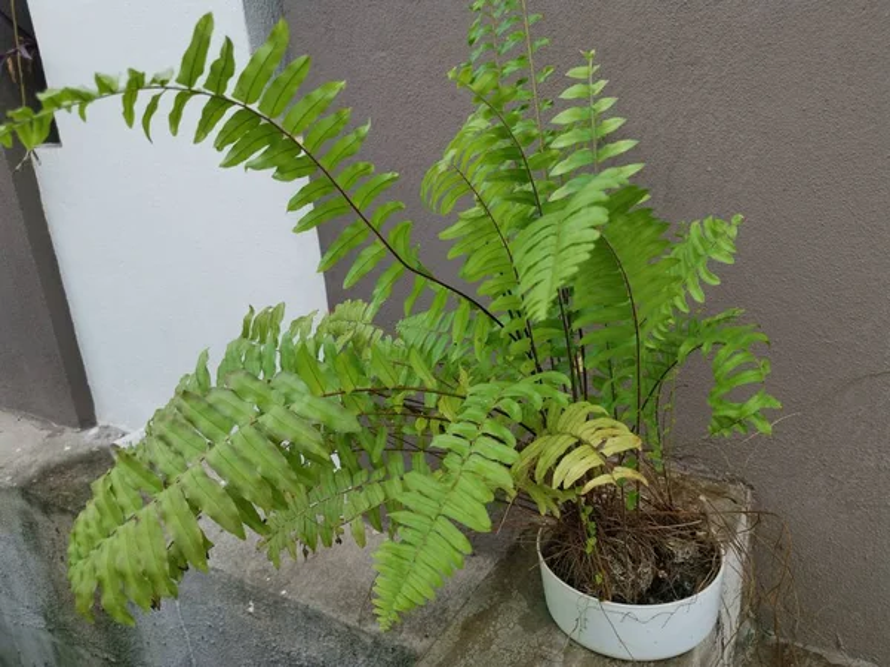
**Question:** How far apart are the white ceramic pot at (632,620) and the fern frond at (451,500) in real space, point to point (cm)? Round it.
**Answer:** 29 cm.

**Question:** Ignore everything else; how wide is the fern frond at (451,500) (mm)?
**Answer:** 90 mm.

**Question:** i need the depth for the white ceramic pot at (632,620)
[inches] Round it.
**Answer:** 50 in.

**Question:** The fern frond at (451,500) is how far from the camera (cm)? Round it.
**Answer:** 113 cm.

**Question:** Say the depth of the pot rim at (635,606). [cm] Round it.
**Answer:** 127 cm.

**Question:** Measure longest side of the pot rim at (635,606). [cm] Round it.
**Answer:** 20 cm.

